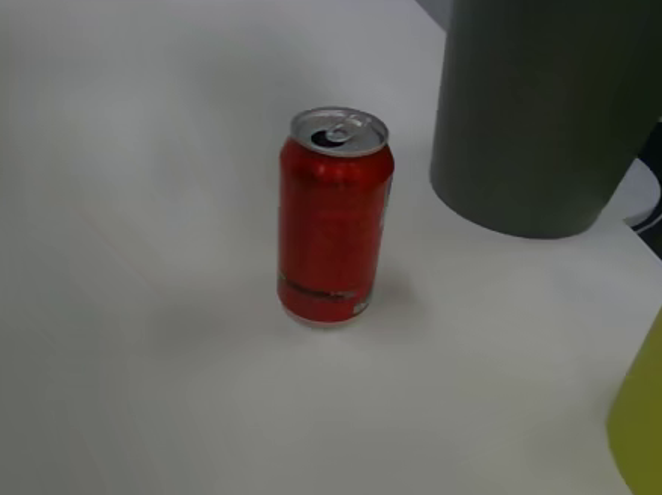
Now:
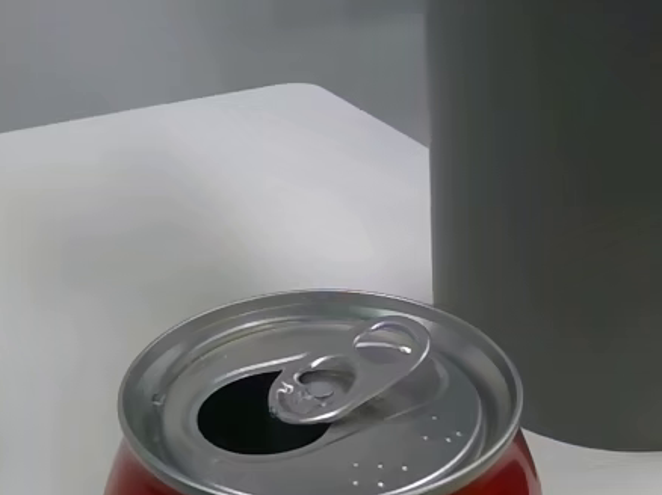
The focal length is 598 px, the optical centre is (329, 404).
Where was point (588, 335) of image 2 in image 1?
[500, 160]
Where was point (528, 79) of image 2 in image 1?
[487, 21]
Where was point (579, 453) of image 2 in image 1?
[489, 232]
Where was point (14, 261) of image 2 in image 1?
[181, 76]
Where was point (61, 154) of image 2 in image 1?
[204, 6]
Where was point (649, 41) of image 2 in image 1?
[531, 15]
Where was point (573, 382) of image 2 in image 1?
[491, 188]
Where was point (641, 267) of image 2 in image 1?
[524, 124]
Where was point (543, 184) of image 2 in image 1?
[488, 75]
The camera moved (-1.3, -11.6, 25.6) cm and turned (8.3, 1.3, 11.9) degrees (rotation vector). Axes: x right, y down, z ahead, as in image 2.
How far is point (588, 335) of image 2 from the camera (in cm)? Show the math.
In image 1: (500, 160)
Lens distortion: small
Corrected for the turn = (500, 160) rotated by (-8.3, -1.3, -11.9) degrees = (435, 230)
Parallax in x = 435 - 588 = -153 px
Pixels from centre = 435 - 329 = 106 px
Depth = (focal length × move right - pixels from centre × move ahead) / parallax = (598 × (-1.3) - 106 × 25.6) / (-153) = (-777.4 - 2713.6) / (-153) = -3491 / (-153) = 22.8 cm
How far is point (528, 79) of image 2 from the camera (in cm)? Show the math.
In image 1: (487, 21)
Lens distortion: too large to triangulate
Estimated depth ≈ 18.0 cm
